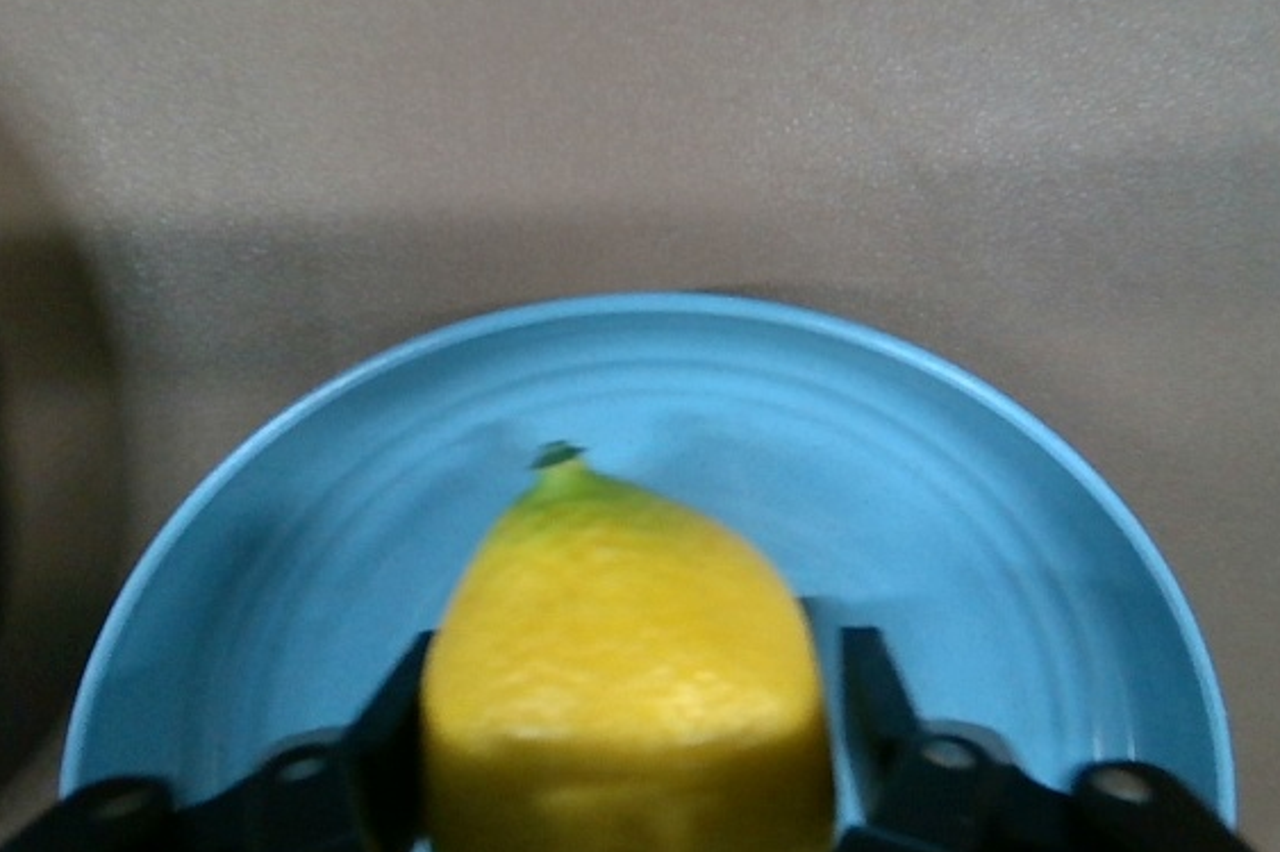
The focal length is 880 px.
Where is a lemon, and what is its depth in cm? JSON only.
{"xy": [626, 685], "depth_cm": 11.2}
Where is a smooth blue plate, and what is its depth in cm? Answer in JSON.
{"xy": [981, 516], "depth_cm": 15.5}
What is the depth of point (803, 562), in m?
0.16
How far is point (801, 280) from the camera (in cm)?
16.1
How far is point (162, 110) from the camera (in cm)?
15.3
